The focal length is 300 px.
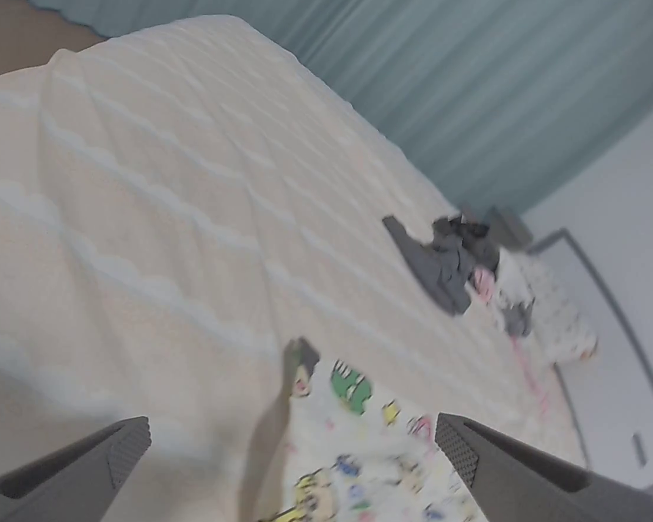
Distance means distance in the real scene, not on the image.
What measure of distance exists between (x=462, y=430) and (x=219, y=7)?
1496 mm

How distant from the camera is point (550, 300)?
1.378m

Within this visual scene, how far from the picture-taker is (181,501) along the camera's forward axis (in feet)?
0.353

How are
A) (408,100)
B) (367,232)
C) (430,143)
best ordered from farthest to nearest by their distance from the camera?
(430,143) > (408,100) > (367,232)

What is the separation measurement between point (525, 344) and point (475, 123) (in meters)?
1.135

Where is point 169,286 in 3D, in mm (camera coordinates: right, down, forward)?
(-96, 15, 172)

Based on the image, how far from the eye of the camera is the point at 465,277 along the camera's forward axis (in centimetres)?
59.9

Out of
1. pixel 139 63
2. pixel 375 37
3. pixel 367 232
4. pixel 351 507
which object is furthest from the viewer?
pixel 375 37

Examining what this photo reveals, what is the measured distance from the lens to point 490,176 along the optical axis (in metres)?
1.731

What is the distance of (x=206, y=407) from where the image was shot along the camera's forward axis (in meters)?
0.146

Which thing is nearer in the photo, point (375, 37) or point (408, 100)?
point (375, 37)

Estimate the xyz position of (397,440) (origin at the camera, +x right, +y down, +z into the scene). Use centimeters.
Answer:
(6.3, 15.0, 23.2)

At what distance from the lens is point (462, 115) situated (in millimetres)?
1434

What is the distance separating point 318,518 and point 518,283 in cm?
89.4

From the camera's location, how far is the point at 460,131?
150.2 cm

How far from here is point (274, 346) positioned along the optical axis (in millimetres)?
205

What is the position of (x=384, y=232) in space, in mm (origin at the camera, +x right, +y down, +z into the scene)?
(95, -47, 500)

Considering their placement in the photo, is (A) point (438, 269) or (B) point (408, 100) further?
(B) point (408, 100)

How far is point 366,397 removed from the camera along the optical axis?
0.773 ft

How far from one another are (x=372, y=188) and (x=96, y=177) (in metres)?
0.500

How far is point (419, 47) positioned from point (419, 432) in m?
1.481

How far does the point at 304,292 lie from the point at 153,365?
14.7cm

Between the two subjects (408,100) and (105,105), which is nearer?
(105,105)
